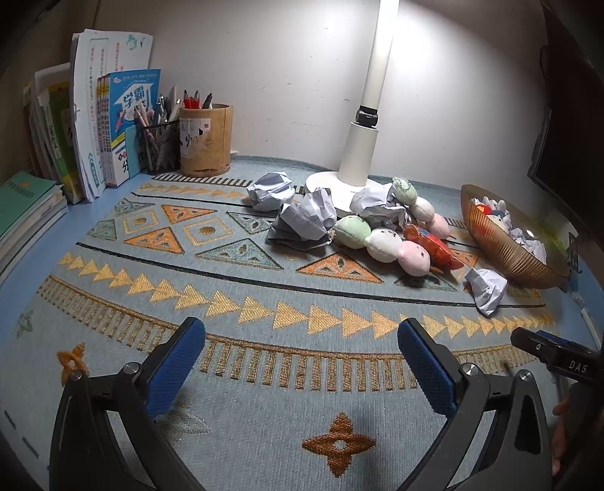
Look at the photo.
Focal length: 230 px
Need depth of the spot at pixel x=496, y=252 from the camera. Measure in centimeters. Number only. 23.3
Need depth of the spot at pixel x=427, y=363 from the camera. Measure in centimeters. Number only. 7.4
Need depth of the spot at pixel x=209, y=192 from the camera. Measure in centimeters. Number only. 31.4
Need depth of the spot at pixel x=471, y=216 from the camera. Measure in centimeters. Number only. 26.9
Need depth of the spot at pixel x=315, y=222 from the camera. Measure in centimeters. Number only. 21.1
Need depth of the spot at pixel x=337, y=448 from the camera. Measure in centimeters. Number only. 9.9
